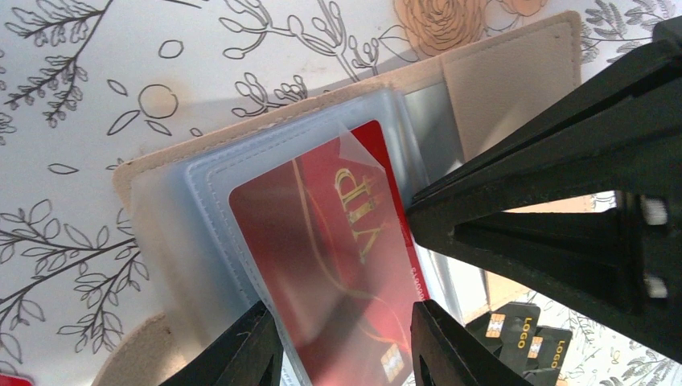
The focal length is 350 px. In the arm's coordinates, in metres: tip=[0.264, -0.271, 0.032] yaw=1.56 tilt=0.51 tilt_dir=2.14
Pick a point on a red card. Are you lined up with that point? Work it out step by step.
Red card: at (337, 241)
Spot straight below the gripper: (335, 303)
Offset right in the picture ≈ 0.002 m
Offset up in the picture ≈ 0.018 m
Picture right, in the arm's axes = (cos(yaw), sin(yaw)) = (cos(1.56), sin(1.56)) = (0.011, 1.000)
Picture up, in the arm's axes = (-sin(yaw), cos(yaw)) = (-1.000, 0.011)
Move = offset right × picture right + offset up × picture up = 0.002 × (0.011, 1.000) + 0.018 × (-1.000, 0.011) = (-0.018, 0.002) m
Target = tip + move = (0.264, -0.271) + (-0.018, 0.002) = (0.246, -0.269) m
Distance to move = √((-0.018)² + 0.002²) = 0.018 m
Lined up (within 0.02 m)? 0.018 < 0.02, so yes
